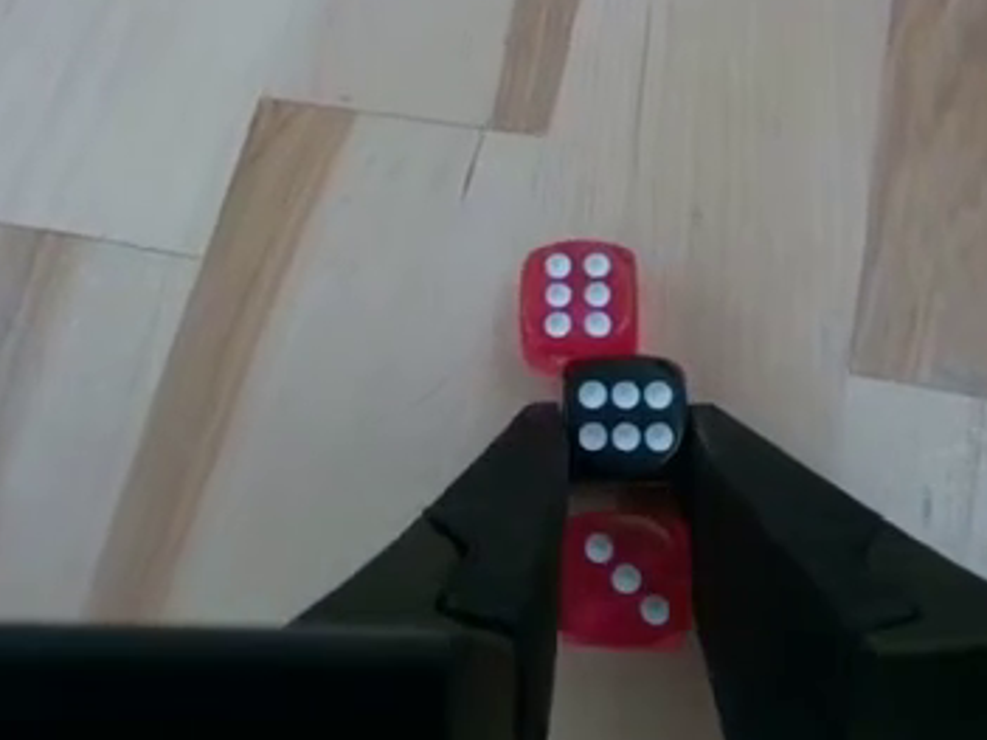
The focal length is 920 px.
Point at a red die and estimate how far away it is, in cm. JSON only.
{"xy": [580, 308], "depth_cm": 11.0}
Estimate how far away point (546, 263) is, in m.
0.113
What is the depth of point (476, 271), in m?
0.123
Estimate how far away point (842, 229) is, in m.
0.119
